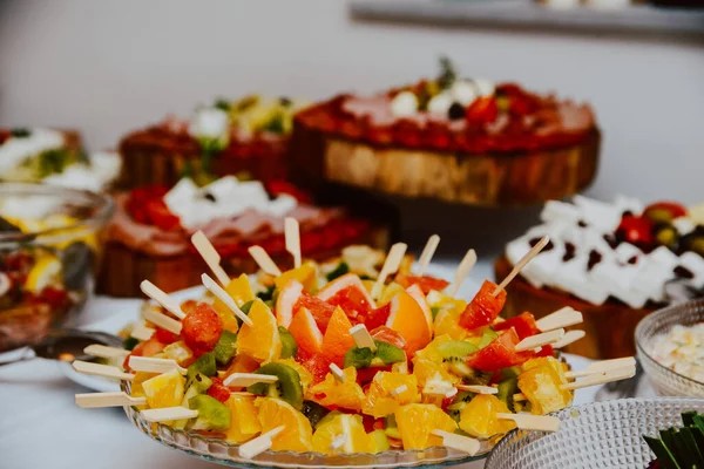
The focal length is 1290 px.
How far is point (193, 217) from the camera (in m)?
1.625
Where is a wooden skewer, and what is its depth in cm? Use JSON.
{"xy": [602, 378], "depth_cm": 92.1}
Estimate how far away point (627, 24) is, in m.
1.917
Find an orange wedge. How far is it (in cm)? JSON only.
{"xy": [410, 321], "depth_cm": 97.5}
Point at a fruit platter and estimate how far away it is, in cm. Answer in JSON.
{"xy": [340, 364], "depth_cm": 94.5}
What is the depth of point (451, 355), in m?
0.936
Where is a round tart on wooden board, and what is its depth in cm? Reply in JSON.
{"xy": [448, 143], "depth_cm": 157.9}
